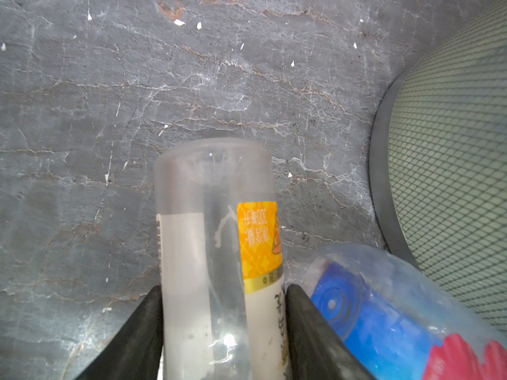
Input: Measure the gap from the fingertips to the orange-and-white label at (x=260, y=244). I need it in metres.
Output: about 0.039 m
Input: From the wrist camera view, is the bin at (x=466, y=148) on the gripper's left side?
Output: no
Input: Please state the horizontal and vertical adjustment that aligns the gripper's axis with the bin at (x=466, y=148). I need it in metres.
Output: right 0.114 m and up 0.056 m
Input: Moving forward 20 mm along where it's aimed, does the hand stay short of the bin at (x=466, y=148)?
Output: yes
